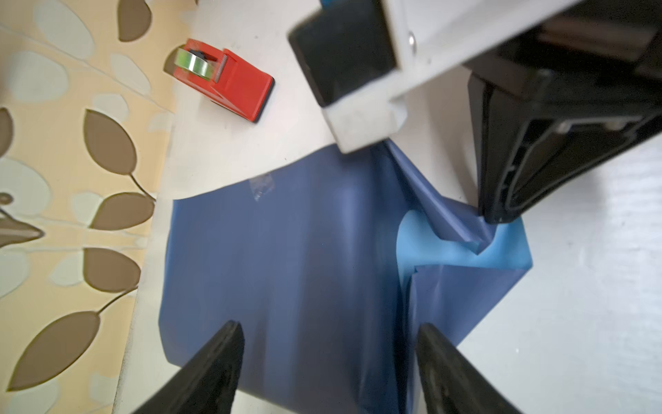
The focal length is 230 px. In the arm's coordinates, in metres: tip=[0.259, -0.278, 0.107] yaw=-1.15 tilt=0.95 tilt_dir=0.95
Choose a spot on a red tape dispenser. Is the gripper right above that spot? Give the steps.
Red tape dispenser: at (233, 94)
Spot straight below the gripper: (358, 330)
Error right in the image ≈ -0.166 m
Error up in the image ≈ 0.230 m
Image right, in the arm's axes = (cos(yaw), sin(yaw)) = (cos(-1.15), sin(-1.15)) = (0.408, -0.913)
Image up, in the arm's axes = (-sin(yaw), cos(yaw)) = (0.913, 0.408)
Move = error right × image right + error up × image up = -0.166 × (0.408, -0.913) + 0.230 × (0.913, 0.408) = (0.142, 0.245) m
Target = tip + move = (0.259, -0.278) + (0.142, 0.245) = (0.401, -0.033) m
Length of the move = √(0.142² + 0.245²) = 0.283 m
Lined up (within 0.02 m)? 0.283 ≥ 0.02, so no
